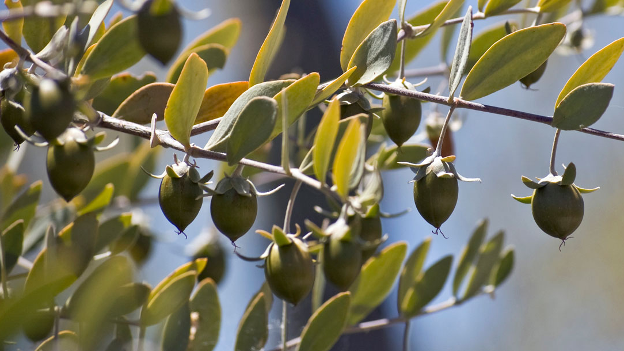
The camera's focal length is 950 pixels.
- the yellow-green leaf at (512, 59) measured width: 1.2 cm
- the yellow-green leaf at (512, 59) estimated length: 3.3 cm
- viewer distance to the yellow-green leaf at (512, 59): 25.7 cm
